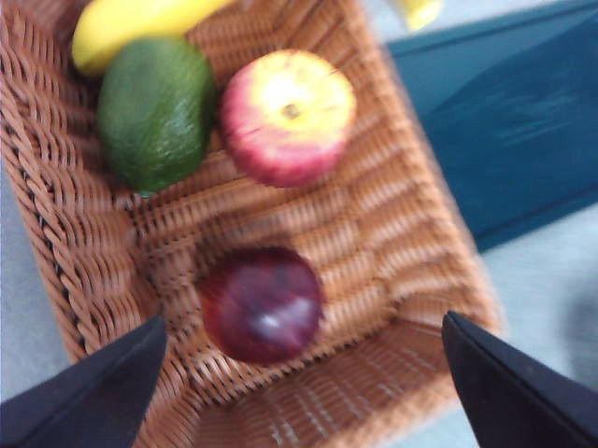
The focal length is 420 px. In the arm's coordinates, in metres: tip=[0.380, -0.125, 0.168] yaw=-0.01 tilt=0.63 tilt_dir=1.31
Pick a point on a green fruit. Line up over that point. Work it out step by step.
Green fruit: pixel (154, 112)
Going straight down, the gripper lands at: (280, 329)
Error right in the image ≈ -0.063 m
Error up in the image ≈ 0.102 m
Image right, in the arm's axes = (cos(yaw), sin(yaw)) = (cos(-0.01), sin(-0.01)) = (1.000, -0.010)
Image up, in the arm's axes = (-sin(yaw), cos(yaw)) = (0.010, 1.000)
Move = error right × image right + error up × image up = -0.063 × (1.000, -0.010) + 0.102 × (0.010, 1.000) = (-0.062, 0.103) m
Target = tip + move = (0.380, -0.125) + (-0.062, 0.103) = (0.318, -0.022) m
Length of the move = √((-0.062)² + 0.103²) = 0.120 m
Lined up to begin with (within 0.02 m)? 0.120 ≥ 0.02, so no
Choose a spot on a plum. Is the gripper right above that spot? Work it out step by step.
Plum: pixel (263, 302)
Going straight down, the gripper lands at: (280, 329)
Error right in the image ≈ -0.008 m
Error up in the image ≈ 0.012 m
Image right, in the arm's axes = (cos(yaw), sin(yaw)) = (cos(-0.01), sin(-0.01)) = (1.000, -0.010)
Image up, in the arm's axes = (-sin(yaw), cos(yaw)) = (0.010, 1.000)
Move = error right × image right + error up × image up = -0.008 × (1.000, -0.010) + 0.012 × (0.010, 1.000) = (-0.008, 0.012) m
Target = tip + move = (0.380, -0.125) + (-0.008, 0.012) = (0.372, -0.113) m
Length of the move = √((-0.008)² + 0.012²) = 0.014 m
Lined up (within 0.02 m)? 0.014 < 0.02, so yes
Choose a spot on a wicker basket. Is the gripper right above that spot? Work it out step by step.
Wicker basket: pixel (392, 234)
Going straight down, the gripper lands at: (280, 329)
Error right in the image ≈ 0.070 m
Error up in the image ≈ 0.056 m
Image right, in the arm's axes = (cos(yaw), sin(yaw)) = (cos(-0.01), sin(-0.01)) = (1.000, -0.010)
Image up, in the arm's axes = (-sin(yaw), cos(yaw)) = (0.010, 1.000)
Move = error right × image right + error up × image up = 0.070 × (1.000, -0.010) + 0.056 × (0.010, 1.000) = (0.071, 0.055) m
Target = tip + move = (0.380, -0.125) + (0.071, 0.055) = (0.451, -0.070) m
Length of the move = √(0.071² + 0.055²) = 0.090 m
Lined up (within 0.02 m)? 0.090 ≥ 0.02, so no
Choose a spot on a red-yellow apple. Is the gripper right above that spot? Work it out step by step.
Red-yellow apple: pixel (288, 116)
Going straight down, the gripper lands at: (280, 329)
Error right in the image ≈ 0.001 m
Error up in the image ≈ 0.102 m
Image right, in the arm's axes = (cos(yaw), sin(yaw)) = (cos(-0.01), sin(-0.01)) = (1.000, -0.010)
Image up, in the arm's axes = (-sin(yaw), cos(yaw)) = (0.010, 1.000)
Move = error right × image right + error up × image up = 0.001 × (1.000, -0.010) + 0.102 × (0.010, 1.000) = (0.002, 0.102) m
Target = tip + move = (0.380, -0.125) + (0.002, 0.102) = (0.382, -0.023) m
Length of the move = √(0.002² + 0.102²) = 0.102 m
Lined up (within 0.02 m)? 0.102 ≥ 0.02, so no
